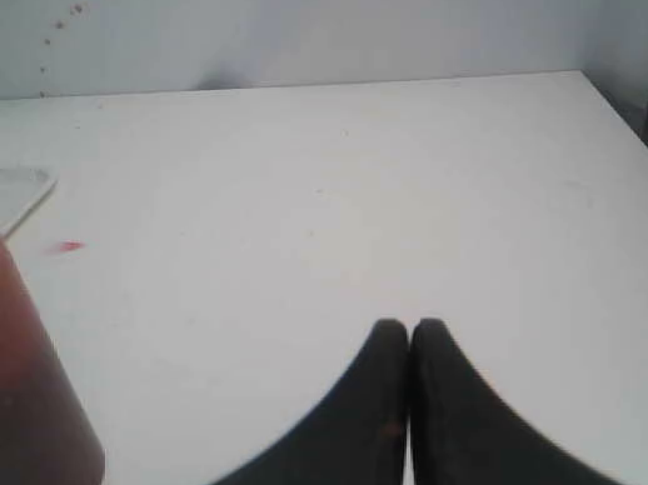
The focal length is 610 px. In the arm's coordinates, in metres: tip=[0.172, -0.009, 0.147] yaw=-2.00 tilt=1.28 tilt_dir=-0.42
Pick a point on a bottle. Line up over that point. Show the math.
Bottle: at (31, 413)
Going straight down, the gripper lands: below the picture
Offset right in the picture: about -0.149 m
Offset up in the picture: about 0.077 m
Picture right, in the arm's axes = (cos(yaw), sin(yaw)) = (cos(-2.00), sin(-2.00)) = (-0.416, -0.909)
Picture up, in the arm's axes = (-sin(yaw), cos(yaw)) = (0.909, -0.416)
Move = offset right * picture right + offset up * picture up = -0.149 * (-0.416, -0.909) + 0.077 * (0.909, -0.416) = (0.132, 0.103) m
Goal = tip + move = (0.172, -0.009) + (0.132, 0.103) = (0.304, 0.094) m
Length of the move = sqrt(0.132^2 + 0.103^2) = 0.167 m
Lined up before the move (within 0.02 m)? 0.167 >= 0.02, so no
